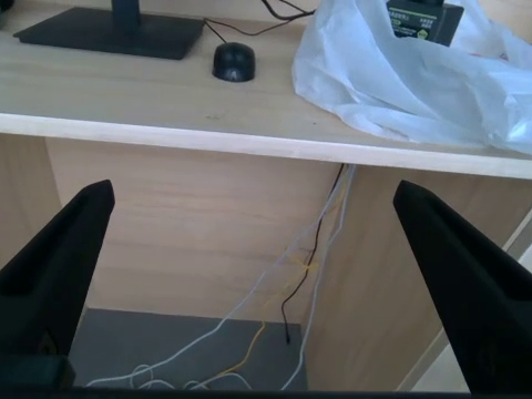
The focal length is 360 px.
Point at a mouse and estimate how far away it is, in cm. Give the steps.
Position in the image: (234, 59)
Edges: (214, 62), (255, 62)
Apparent size = 255 - 214 = 41 px
Physical size ≈ 4.6 cm
Depth = focal length * physical size / apparent size = 360 * 4.6 / 41 = 40.4 cm
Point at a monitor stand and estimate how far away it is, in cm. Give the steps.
Position in the image: (123, 31)
Edges: (50, 18), (200, 34)
Apparent size = sqrt((200 - 50)^2 + (34 - 18)^2) = 151 px
Physical size ≈ 21.9 cm
Depth = focal length * physical size / apparent size = 360 * 21.9 / 151 = 52.2 cm
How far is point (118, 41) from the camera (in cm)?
46.2
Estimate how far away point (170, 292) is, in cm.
112.5
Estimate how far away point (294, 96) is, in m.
0.376
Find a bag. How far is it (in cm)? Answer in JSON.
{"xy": [478, 93], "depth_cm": 24.2}
